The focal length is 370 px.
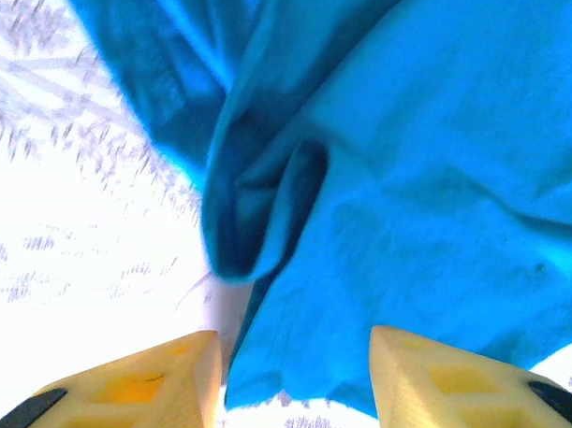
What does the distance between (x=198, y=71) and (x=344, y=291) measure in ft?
0.378

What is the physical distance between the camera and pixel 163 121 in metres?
0.139

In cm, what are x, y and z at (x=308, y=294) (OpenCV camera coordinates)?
(1.0, 3.7, 16.7)

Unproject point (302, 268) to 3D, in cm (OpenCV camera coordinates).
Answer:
(0.7, 2.4, 16.3)

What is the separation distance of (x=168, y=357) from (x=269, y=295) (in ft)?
0.281

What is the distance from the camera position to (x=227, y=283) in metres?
0.166

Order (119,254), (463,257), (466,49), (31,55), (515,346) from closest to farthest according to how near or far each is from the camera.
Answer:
(31,55), (119,254), (466,49), (463,257), (515,346)

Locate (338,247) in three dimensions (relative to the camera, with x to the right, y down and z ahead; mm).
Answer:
(24, 15, 167)

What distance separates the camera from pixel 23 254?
135 mm

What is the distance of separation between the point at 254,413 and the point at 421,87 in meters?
0.185

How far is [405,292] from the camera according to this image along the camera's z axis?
19.6 cm

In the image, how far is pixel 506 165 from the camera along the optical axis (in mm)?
203

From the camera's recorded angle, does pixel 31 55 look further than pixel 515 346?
No

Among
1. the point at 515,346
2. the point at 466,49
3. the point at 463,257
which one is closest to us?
the point at 466,49

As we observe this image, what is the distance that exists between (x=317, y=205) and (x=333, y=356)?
0.261 ft

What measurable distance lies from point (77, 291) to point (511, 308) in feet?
0.799

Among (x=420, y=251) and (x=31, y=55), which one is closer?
(x=31, y=55)

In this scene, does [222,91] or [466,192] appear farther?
[466,192]

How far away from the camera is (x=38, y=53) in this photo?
123 millimetres

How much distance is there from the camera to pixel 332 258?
16.7 cm

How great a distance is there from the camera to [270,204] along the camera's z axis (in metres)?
0.149

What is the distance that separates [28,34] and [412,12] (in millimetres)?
149

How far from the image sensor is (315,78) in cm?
15.6
